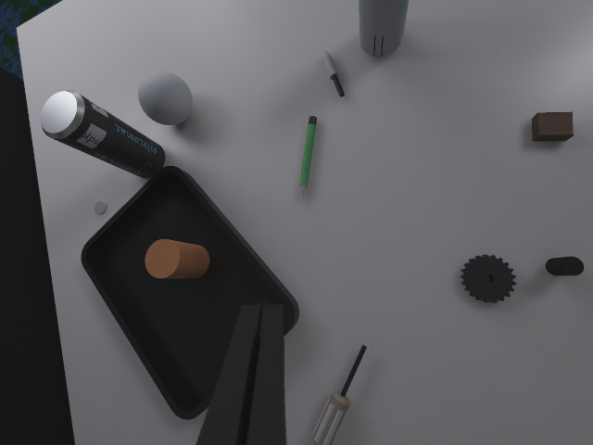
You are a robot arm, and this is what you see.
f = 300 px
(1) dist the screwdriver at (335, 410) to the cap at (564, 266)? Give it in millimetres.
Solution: 254 millimetres
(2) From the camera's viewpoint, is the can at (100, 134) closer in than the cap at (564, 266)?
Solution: no
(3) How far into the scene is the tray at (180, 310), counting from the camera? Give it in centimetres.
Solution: 37.3 centimetres
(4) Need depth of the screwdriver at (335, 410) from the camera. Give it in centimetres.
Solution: 29.8 centimetres
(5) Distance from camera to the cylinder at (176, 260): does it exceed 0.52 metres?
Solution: no
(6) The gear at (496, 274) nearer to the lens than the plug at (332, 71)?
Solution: yes
